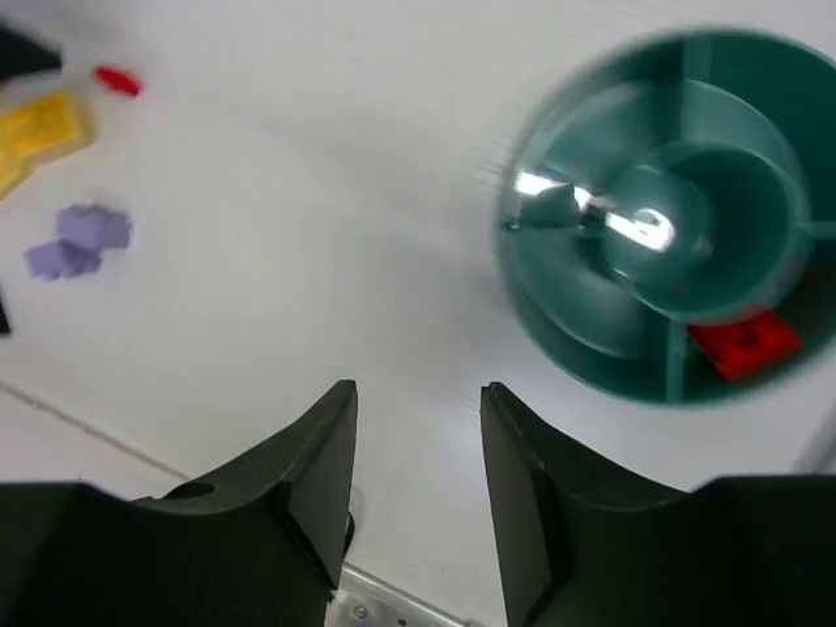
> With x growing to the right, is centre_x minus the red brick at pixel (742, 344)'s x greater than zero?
no
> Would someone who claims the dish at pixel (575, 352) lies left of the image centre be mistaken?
yes
